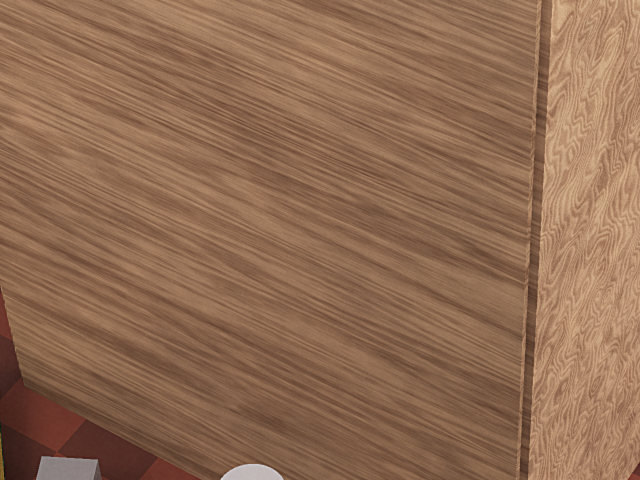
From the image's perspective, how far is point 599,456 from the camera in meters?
1.187

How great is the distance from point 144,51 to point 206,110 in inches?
1.62

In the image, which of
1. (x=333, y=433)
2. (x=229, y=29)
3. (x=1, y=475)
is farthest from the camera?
(x=1, y=475)

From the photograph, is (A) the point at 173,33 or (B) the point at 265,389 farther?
(B) the point at 265,389

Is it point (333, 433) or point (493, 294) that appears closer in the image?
point (493, 294)

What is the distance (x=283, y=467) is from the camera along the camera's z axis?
3.974ft

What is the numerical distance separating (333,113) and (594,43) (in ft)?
0.424

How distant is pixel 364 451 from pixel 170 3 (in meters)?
0.294

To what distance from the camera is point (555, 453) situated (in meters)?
1.107

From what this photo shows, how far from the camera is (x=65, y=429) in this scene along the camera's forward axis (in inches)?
51.52

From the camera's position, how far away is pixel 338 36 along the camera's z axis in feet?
3.050

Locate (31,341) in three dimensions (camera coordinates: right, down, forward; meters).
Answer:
(-0.175, 0.062, 1.287)

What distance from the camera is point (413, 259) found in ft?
3.304

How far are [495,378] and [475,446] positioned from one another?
0.063 metres

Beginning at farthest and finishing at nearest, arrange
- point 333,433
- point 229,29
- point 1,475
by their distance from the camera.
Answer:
point 1,475 → point 333,433 → point 229,29

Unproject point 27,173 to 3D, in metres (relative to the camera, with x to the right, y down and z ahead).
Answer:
(-0.160, -0.036, 1.158)

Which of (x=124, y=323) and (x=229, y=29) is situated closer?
(x=229, y=29)

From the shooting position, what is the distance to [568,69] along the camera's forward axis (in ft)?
2.928

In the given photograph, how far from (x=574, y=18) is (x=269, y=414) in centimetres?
38.4

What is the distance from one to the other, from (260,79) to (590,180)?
159mm

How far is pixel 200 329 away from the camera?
1.163 m

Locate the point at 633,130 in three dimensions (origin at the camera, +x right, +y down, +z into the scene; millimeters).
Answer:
(148, -52, 1004)

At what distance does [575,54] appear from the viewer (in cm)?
89.3
